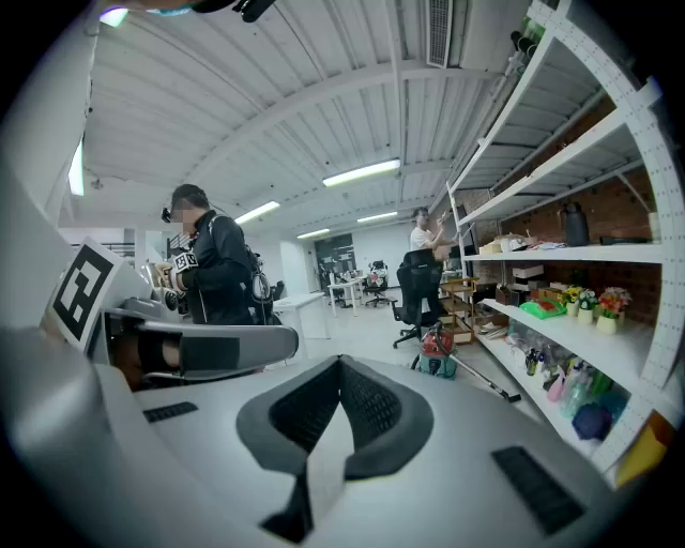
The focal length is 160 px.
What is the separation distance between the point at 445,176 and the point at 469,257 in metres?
2.821

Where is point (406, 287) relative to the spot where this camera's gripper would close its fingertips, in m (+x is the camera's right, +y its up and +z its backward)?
(0.711, -0.012, -1.535)

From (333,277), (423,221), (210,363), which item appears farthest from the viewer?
(333,277)

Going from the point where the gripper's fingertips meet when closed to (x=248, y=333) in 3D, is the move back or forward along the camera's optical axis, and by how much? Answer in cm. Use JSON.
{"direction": "back", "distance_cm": 2.5}

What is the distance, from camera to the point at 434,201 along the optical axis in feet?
13.384

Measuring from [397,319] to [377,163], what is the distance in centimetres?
216.4

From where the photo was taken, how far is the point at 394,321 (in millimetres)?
2820

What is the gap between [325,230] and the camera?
201.62 inches

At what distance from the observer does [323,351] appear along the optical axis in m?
2.126

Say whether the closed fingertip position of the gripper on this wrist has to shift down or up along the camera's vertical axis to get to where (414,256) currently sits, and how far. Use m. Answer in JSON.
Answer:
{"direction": "up", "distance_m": 0.302}

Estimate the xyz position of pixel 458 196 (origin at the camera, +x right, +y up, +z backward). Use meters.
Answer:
(2.330, 1.657, -2.556)

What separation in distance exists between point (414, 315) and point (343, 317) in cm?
215.3

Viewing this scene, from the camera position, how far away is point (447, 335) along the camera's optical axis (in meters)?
1.126

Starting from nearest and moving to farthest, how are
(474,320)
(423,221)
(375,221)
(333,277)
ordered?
(474,320)
(423,221)
(333,277)
(375,221)

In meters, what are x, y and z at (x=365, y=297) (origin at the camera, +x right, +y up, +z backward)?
(0.827, -0.498, -5.059)

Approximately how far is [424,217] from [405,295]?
111.4 cm

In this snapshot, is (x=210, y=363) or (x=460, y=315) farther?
(x=460, y=315)

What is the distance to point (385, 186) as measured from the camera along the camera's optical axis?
11.437ft

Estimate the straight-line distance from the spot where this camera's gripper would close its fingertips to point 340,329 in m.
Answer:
2.913

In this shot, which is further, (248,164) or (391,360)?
(248,164)

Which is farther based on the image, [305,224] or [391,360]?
[305,224]

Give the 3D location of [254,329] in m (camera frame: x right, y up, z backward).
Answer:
(-0.048, -0.027, -0.085)

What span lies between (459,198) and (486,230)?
107.9 cm

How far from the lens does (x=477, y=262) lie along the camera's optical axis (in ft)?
7.505

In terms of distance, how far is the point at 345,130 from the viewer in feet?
5.579

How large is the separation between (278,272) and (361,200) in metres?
3.338

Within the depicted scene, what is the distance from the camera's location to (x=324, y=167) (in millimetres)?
2494
